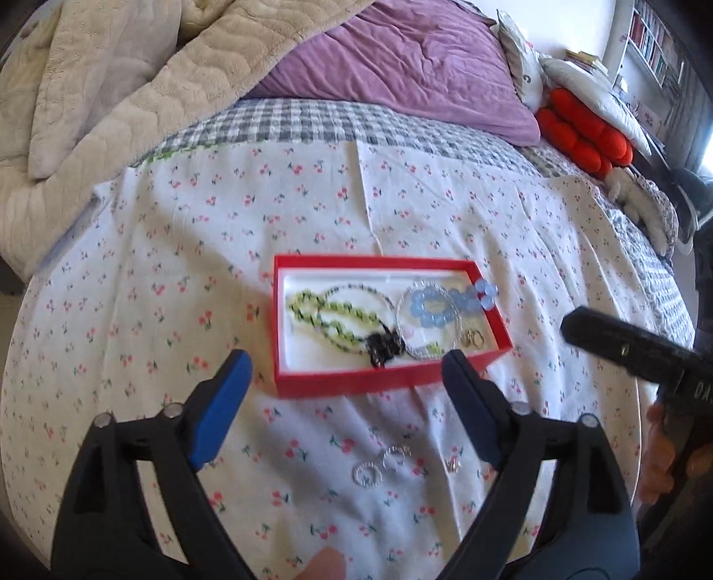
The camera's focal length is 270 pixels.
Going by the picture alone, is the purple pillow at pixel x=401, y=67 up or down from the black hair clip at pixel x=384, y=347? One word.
up
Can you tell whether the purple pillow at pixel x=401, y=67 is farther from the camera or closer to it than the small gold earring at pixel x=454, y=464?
farther
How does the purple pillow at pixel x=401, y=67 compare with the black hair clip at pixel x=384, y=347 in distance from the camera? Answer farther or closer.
farther
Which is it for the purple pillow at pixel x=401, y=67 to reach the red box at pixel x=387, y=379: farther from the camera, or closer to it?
closer
